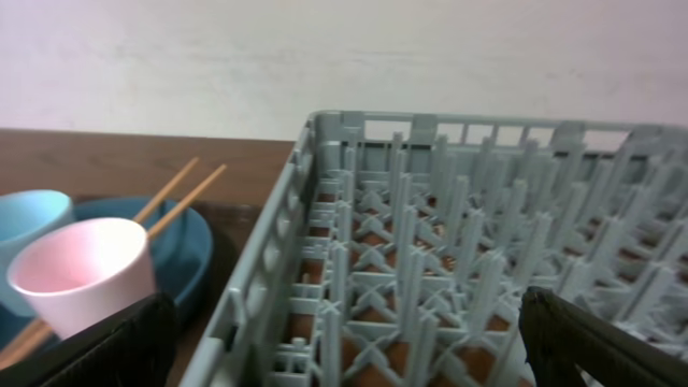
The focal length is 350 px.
### Does a move to the right take the gripper away from the light blue cup at (37,211)?
Yes

### Left or right: which lateral move takes the gripper away from the dark blue plate at (183,246)?
Right

### As pictured, are the gripper fingers to the right or the left of the pale pink cup at (80,273)?
Right

### The pale pink cup at (80,273) is the goal: which vertical direction on screen gets the light blue cup at (37,211) there?
Down

